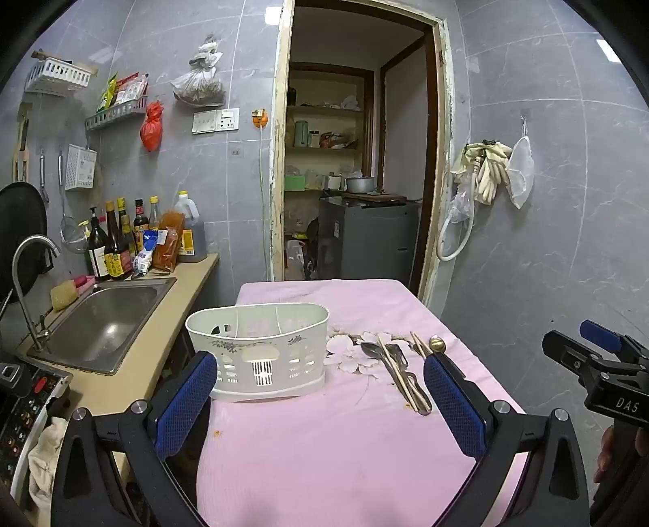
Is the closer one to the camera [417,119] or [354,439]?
[354,439]

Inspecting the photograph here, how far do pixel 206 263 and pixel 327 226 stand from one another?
0.951m

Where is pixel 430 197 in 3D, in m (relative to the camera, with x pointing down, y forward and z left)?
(-0.399, 1.042, -0.514)

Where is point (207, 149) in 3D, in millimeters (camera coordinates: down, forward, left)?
(-474, 734, 402)

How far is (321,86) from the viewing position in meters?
1.744

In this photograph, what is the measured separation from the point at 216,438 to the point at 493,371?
1042 millimetres

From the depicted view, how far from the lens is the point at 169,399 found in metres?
0.067

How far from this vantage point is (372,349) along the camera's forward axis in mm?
450

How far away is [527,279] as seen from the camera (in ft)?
2.183

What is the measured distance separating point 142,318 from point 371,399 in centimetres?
51.2

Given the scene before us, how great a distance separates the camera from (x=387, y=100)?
62.81 inches

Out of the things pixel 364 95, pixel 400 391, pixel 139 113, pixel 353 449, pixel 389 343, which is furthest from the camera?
pixel 364 95

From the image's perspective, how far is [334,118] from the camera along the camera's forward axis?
191.1 centimetres

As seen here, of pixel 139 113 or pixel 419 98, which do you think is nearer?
pixel 139 113

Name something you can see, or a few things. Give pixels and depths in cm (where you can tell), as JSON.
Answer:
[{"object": "hose", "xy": [471, 197], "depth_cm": 81.7}, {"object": "white plastic utensil caddy", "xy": [264, 352], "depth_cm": 29.1}, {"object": "open doorway", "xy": [357, 161], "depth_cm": 208.4}, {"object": "steel sink", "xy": [101, 320]}]

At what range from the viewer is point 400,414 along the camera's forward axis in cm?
30.9

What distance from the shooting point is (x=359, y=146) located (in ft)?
6.576

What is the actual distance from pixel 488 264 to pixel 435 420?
2.725 feet
